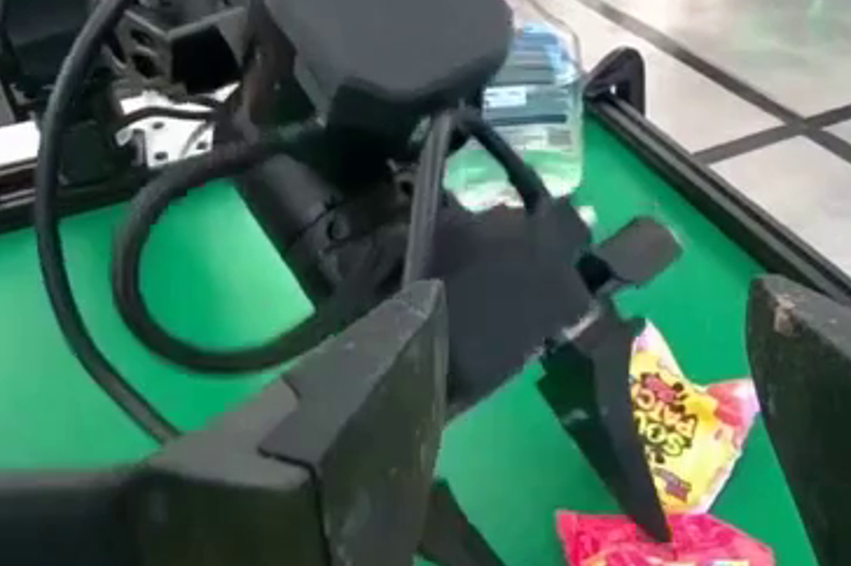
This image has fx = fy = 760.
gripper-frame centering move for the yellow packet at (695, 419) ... 65mm right / 155mm down
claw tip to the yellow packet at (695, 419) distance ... 248mm
